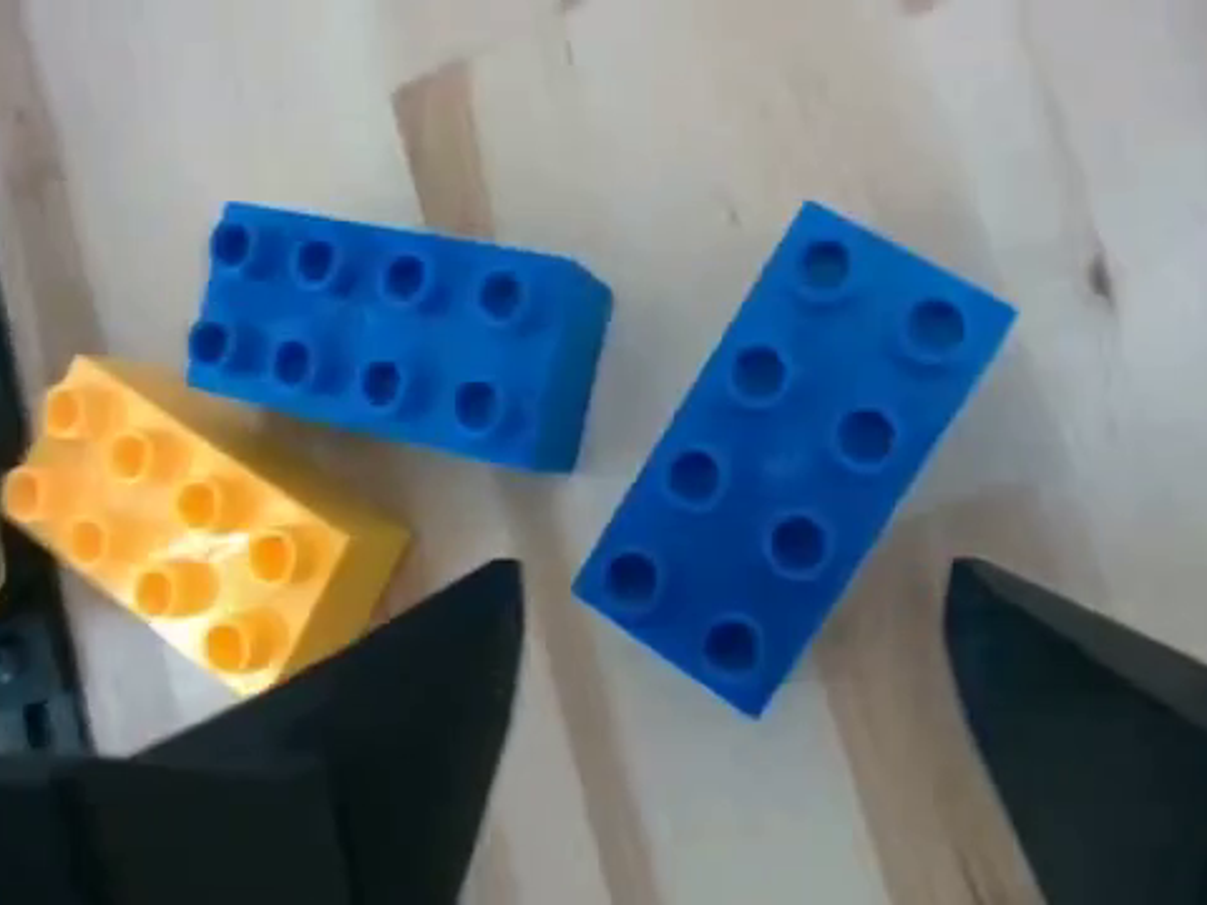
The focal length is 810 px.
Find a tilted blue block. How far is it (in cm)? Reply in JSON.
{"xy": [798, 453], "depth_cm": 9.7}
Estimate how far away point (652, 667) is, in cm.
13.1
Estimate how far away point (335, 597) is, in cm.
12.7
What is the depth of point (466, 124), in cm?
14.0
